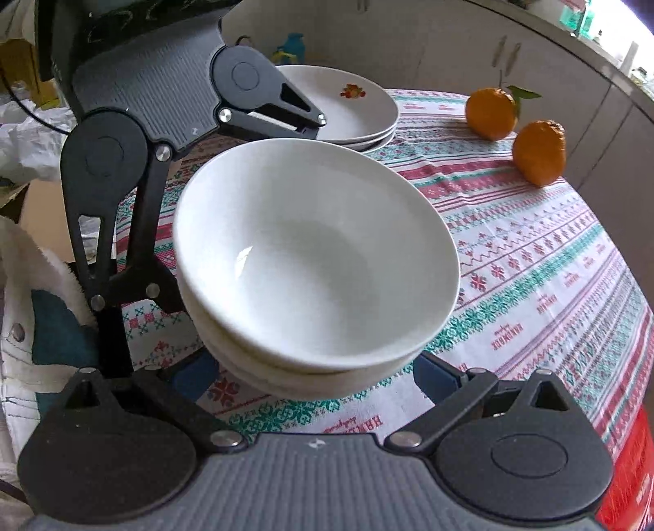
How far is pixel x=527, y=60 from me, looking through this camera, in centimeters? Around 60cm.
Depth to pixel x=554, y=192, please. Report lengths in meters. Around 0.32m.
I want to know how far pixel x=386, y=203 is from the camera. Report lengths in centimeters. Around 13cm.
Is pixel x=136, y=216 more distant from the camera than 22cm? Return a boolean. False
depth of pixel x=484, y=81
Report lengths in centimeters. Around 80cm.
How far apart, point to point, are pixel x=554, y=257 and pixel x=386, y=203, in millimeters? Around 252mm.
